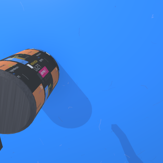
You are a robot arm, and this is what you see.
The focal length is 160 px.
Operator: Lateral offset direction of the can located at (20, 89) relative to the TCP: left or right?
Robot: left
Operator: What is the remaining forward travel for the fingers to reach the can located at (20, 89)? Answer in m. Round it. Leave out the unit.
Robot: 0.06
